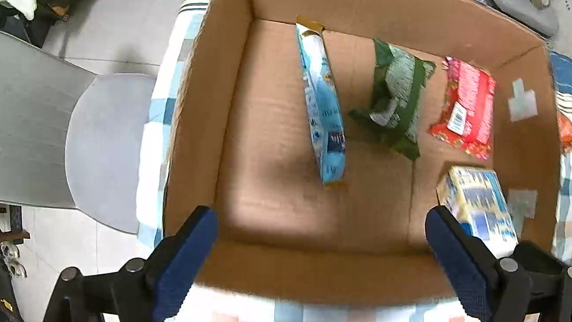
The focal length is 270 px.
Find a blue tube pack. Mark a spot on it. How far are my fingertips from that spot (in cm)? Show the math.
Where the fingertips would meet: at (319, 200), depth ≈ 13.1 cm
Blue tube pack: at (321, 104), depth ≈ 25.1 cm
Forward = object depth − fingertip depth = 25.1 − 13.1 = 12.0 cm
Right of the fingertips ≈ 0.2 cm
Down from the fingertips ≈ -5.9 cm
Straight-line distance = √(forward² + right² + down²) = √(12.0² + 0.2² + (-5.9)²) = 13.4 cm
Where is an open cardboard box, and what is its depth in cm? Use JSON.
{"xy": [238, 16], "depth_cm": 23.2}
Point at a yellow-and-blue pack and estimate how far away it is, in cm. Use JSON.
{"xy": [477, 200], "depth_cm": 21.9}
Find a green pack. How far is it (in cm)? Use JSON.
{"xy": [394, 99], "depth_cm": 24.3}
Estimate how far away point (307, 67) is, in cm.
25.3
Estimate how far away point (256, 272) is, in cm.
17.6
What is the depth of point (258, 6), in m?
0.261
